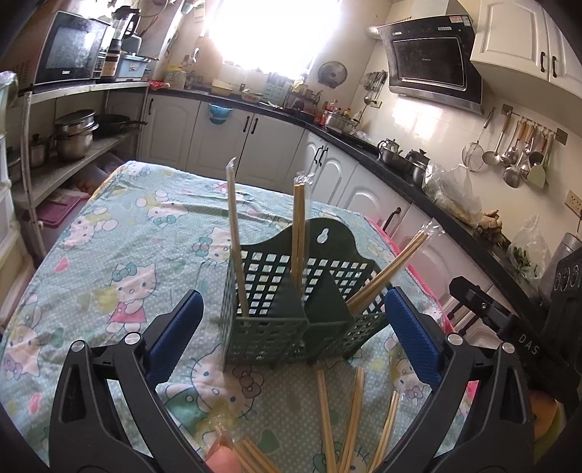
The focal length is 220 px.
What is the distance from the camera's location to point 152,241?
317 millimetres

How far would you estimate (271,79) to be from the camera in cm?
177.1

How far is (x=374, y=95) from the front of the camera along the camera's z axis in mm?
1685

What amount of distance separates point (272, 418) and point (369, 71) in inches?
101.24

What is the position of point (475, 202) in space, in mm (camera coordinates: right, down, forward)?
(622, -100, 559)

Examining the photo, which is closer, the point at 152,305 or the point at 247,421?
the point at 247,421

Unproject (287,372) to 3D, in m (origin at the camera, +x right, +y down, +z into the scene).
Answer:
(-0.004, 0.164, 0.226)

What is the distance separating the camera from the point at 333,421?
0.18 metres

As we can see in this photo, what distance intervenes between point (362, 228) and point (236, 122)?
4.214 feet

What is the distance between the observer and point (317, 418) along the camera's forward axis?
182 millimetres

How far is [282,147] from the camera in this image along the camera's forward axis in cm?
166.8

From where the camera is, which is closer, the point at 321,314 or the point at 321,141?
the point at 321,314

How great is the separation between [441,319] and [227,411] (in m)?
0.44

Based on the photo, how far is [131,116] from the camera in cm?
116.8

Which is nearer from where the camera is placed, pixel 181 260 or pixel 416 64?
pixel 181 260

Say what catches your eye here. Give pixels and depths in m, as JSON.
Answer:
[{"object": "green basket", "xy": [291, 309], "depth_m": 0.204}, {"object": "desk", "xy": [120, 233], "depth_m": 0.296}, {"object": "table", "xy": [120, 254], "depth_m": 0.263}]

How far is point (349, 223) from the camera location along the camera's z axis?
2.139 ft

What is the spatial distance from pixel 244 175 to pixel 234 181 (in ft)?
5.42
